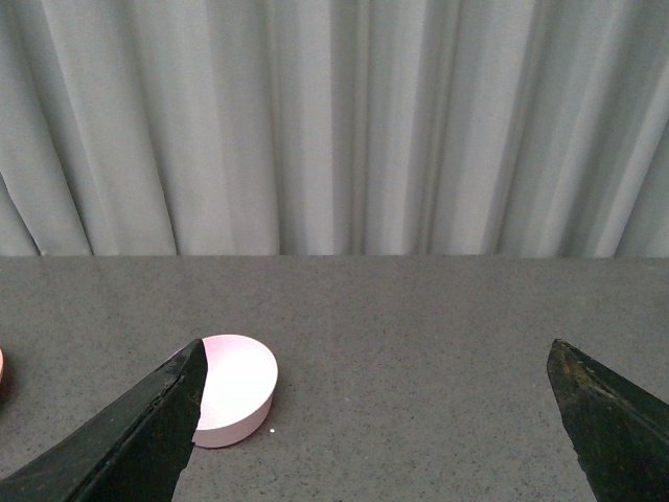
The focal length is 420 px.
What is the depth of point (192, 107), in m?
0.586
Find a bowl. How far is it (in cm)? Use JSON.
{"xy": [243, 370], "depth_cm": 46.9}
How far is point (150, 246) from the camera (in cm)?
69.7
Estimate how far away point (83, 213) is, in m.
0.681
